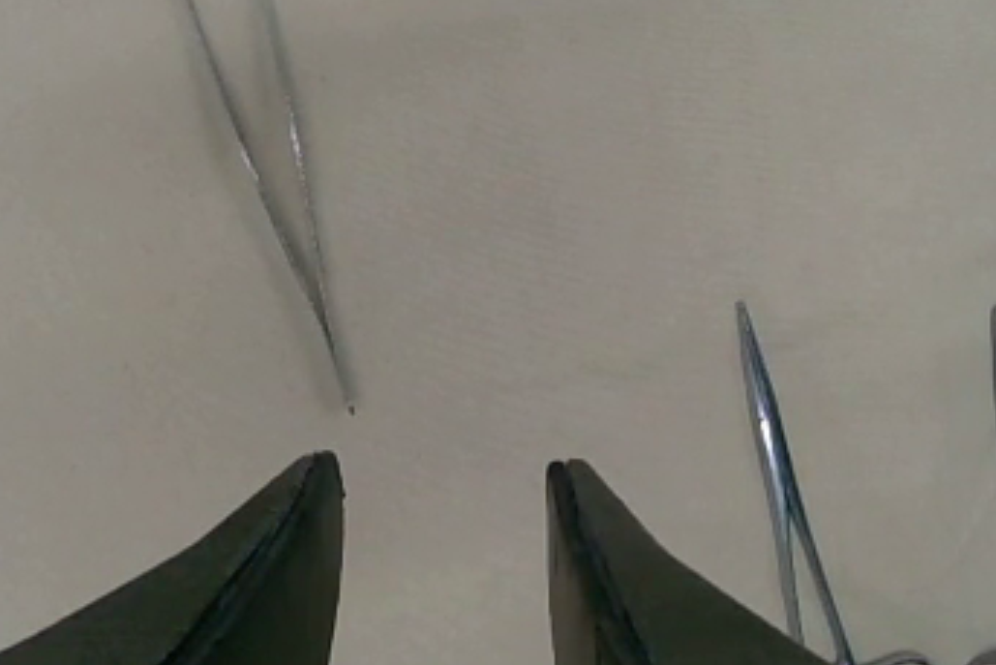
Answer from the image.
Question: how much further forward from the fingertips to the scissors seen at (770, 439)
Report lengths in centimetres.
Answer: 11.3

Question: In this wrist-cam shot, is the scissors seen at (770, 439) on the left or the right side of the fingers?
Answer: right

